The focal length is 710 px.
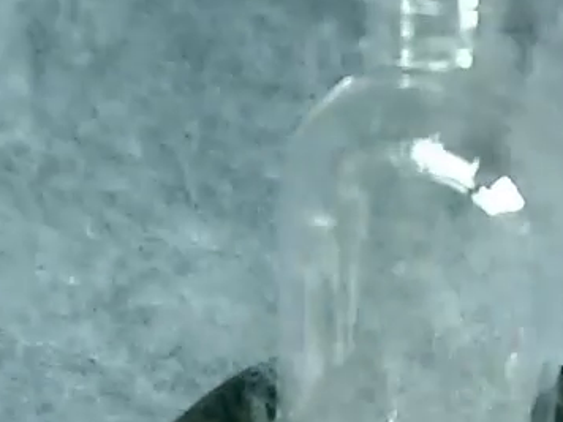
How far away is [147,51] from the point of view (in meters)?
0.143

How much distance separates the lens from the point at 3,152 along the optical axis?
0.150m

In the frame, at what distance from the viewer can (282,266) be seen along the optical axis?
15.0cm

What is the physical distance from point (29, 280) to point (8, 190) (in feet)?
0.062

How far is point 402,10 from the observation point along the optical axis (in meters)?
0.135

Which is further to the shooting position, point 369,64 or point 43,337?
point 43,337

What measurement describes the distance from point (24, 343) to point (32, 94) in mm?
53

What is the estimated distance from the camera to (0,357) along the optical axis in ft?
0.527

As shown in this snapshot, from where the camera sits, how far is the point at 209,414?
0.357ft

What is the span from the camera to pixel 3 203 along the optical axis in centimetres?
15.2

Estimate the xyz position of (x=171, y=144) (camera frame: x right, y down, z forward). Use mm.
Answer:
(-21, -13, 146)

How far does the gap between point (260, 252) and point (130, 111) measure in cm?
3.7

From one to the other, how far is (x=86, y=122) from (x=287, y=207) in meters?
0.042

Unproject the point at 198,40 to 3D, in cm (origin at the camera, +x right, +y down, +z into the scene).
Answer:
(-1.5, -3.2, 14.2)

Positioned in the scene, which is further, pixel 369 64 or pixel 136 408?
pixel 136 408

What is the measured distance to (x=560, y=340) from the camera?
0.146 metres
